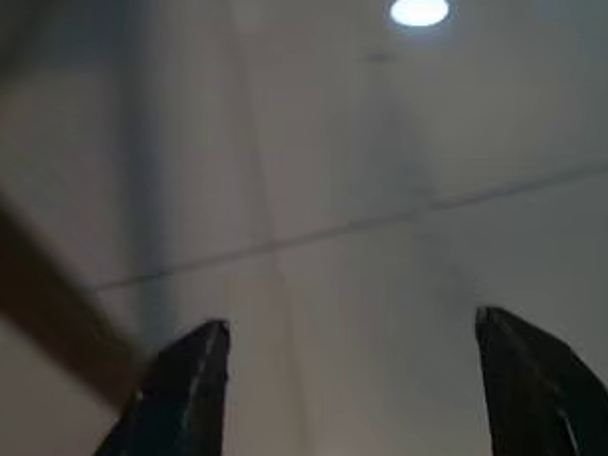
* **depth reading for the surface at x=351, y=298:** 84 cm
* **straight-line distance the surface at x=535, y=104 to the surface at x=351, y=298:** 31 cm
* **distance camera to the surface at x=268, y=403:** 80 cm
* **camera range to the surface at x=577, y=34:** 96 cm
* **viewer distance to the surface at x=535, y=104:** 92 cm
* **the surface at x=252, y=199 observed depth:** 91 cm
